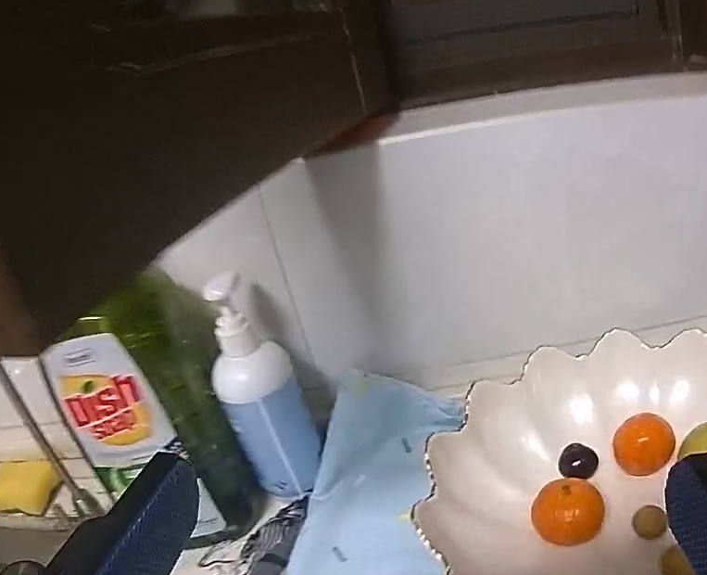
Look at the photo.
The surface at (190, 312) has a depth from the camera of 399 mm.
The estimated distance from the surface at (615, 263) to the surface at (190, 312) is 316 mm.
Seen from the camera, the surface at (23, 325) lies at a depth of 124 mm.
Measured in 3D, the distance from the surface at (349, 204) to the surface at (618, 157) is 193 mm.
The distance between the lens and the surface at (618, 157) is 360 mm.
